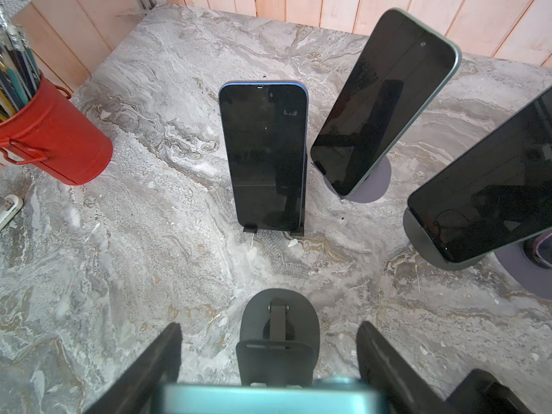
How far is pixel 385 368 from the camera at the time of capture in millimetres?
72

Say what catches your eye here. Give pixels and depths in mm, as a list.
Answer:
- table (132, 286): 273 mm
- blue-rimmed phone (262, 158): 207 mm
- red metal bucket (56, 143): 280 mm

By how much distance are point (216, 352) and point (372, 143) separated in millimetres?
249

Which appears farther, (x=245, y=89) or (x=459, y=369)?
(x=459, y=369)

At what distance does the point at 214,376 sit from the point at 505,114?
47.2 cm

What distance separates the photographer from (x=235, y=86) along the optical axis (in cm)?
17.3

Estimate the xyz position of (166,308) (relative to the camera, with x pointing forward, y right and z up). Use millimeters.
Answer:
(261, -125, -108)

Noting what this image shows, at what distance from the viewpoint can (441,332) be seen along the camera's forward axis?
234 mm

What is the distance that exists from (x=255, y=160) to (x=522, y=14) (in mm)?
437

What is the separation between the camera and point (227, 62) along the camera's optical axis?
413 millimetres

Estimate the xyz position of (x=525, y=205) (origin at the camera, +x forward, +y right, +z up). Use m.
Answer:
(0.170, 0.175, 0.001)

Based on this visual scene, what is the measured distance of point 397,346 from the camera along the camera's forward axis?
23.2cm

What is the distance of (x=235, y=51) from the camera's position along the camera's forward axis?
422 millimetres

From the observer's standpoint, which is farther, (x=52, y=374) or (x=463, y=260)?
(x=52, y=374)

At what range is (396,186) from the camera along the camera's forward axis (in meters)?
0.29

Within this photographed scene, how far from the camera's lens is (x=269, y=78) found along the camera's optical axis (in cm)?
38.7

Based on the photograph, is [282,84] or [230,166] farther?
[230,166]

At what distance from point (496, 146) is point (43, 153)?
46.1 cm
